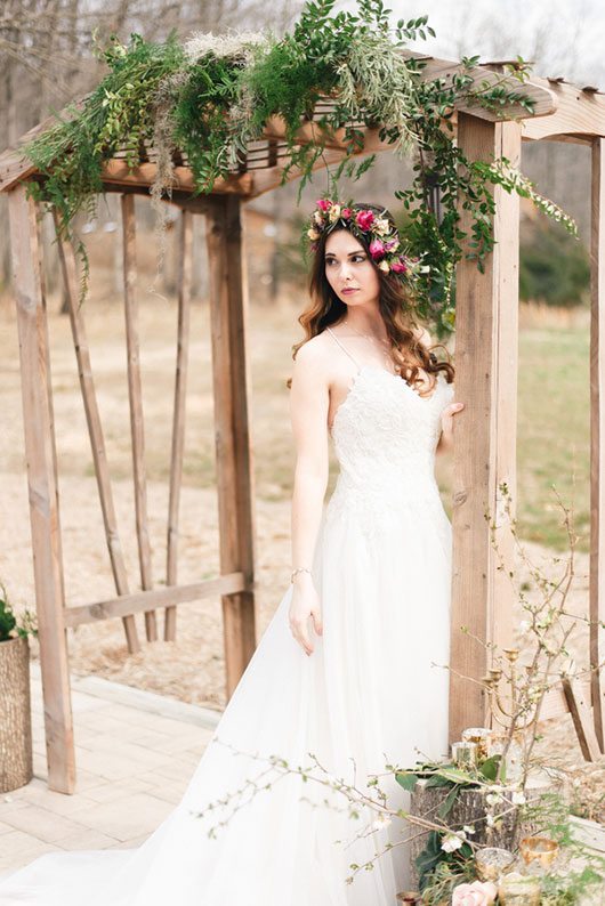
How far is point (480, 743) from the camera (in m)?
2.95
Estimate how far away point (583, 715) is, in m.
3.60
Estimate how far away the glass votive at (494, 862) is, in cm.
260.5
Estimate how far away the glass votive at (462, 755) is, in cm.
291.6
